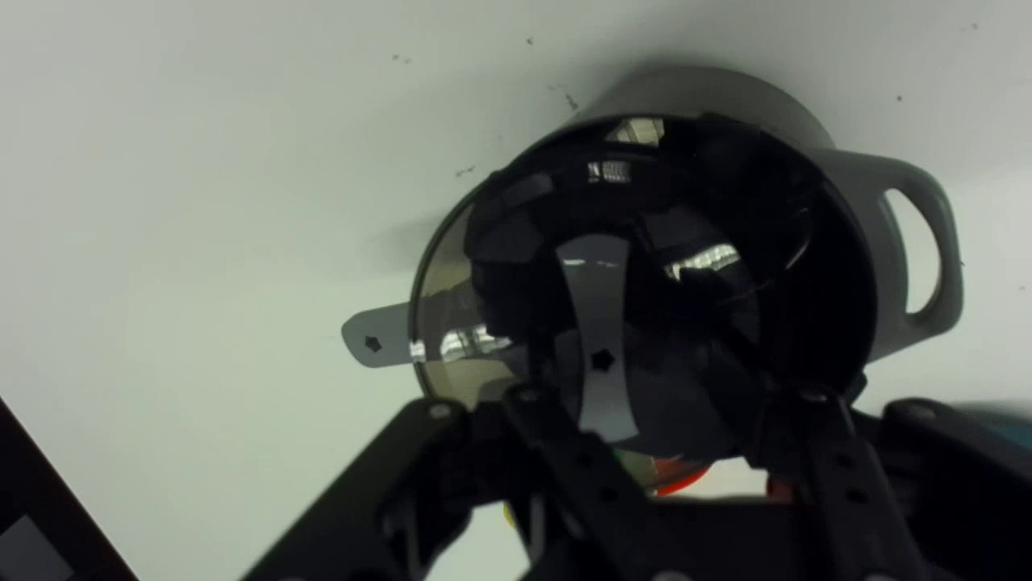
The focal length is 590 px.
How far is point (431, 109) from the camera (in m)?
0.256
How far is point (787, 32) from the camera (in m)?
0.202
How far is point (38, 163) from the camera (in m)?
0.348
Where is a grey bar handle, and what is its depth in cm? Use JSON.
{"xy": [861, 174], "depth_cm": 14.2}
